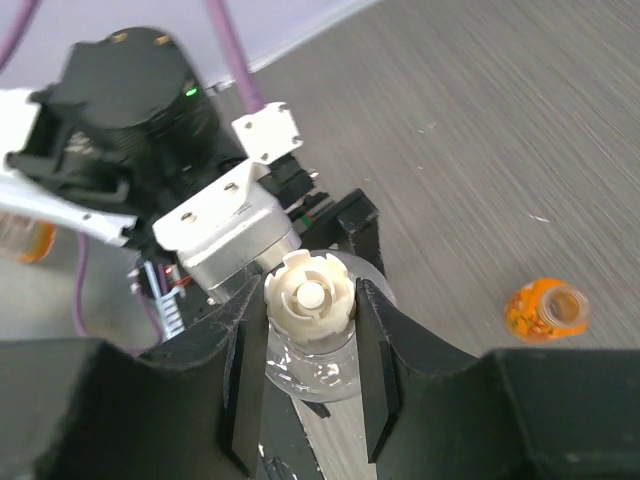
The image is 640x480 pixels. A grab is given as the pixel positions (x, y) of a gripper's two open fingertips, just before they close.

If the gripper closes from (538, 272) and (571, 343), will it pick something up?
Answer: Yes

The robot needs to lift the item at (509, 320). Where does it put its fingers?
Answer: [[504, 326], [590, 293]]

